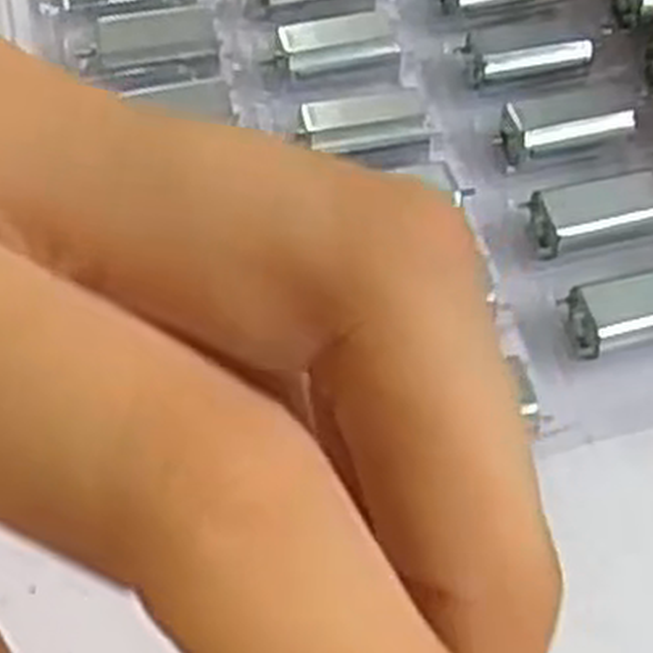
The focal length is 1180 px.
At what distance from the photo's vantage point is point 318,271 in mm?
95

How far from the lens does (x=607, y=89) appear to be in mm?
264

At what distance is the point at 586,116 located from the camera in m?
0.259

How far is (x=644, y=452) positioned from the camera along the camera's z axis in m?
0.221

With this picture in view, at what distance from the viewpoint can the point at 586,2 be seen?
27.8cm

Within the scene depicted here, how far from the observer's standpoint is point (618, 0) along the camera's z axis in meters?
0.280

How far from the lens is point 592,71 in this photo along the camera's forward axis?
0.267 metres

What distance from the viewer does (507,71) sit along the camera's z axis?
0.268 meters

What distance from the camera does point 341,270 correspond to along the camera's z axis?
0.095 meters
